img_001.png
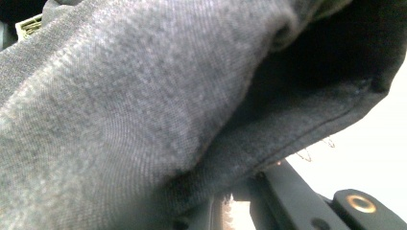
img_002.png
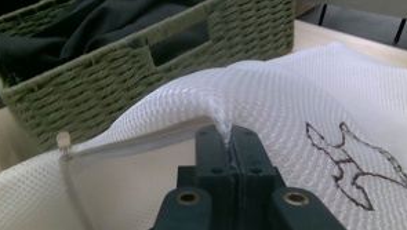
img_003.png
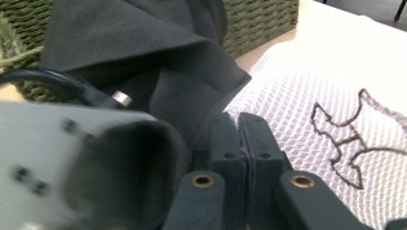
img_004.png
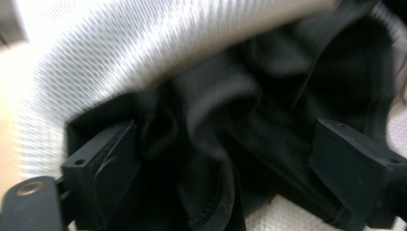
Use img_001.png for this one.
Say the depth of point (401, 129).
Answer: 8.4 in.
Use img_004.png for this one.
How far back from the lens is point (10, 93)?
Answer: 9.6 in.
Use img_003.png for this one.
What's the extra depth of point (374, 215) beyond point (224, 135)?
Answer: 4.7 in.
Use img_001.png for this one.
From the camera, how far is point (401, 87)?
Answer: 9.7 in.
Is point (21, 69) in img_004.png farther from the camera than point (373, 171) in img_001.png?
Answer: Yep.
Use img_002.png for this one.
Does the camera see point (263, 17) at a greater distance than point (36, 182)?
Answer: Yep.
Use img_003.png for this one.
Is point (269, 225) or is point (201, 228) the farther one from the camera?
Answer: Point (269, 225).
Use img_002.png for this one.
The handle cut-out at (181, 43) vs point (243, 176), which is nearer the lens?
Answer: Point (243, 176).
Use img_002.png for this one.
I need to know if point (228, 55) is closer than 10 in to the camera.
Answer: Nope.
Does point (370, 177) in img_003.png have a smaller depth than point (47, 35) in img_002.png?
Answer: Yep.
